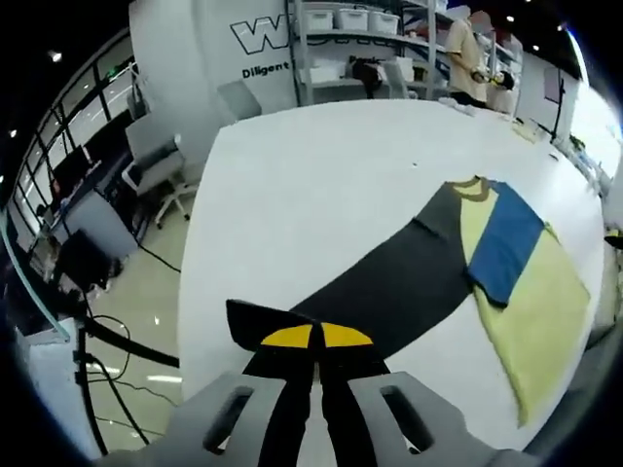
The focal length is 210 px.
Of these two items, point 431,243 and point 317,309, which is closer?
point 317,309

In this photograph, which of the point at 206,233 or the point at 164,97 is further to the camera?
the point at 164,97

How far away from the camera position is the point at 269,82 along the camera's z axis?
183.8 cm

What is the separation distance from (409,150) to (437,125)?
31.2cm

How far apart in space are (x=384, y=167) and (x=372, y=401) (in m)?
0.417

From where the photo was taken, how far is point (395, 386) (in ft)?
0.160

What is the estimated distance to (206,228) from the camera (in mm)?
331

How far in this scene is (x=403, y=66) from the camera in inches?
62.32

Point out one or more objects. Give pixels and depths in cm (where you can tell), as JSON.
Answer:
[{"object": "blue folded panel", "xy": [507, 243]}, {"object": "dark grey long sleeve", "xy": [388, 281], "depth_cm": 23.3}, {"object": "white round-edged table", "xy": [311, 175], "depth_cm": 39.7}]

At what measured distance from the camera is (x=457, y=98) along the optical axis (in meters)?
1.009

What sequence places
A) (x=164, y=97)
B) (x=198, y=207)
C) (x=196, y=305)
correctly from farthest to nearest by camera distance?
(x=164, y=97)
(x=198, y=207)
(x=196, y=305)

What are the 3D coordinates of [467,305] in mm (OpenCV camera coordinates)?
(190, 91, 196)

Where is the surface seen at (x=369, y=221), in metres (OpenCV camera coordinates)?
(0.080, -0.018, 0.304)

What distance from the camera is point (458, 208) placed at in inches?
11.72

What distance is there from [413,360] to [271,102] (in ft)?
8.326

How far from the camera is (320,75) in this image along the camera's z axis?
1487 mm

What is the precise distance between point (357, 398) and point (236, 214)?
34.6 cm

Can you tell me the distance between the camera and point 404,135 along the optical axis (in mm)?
504
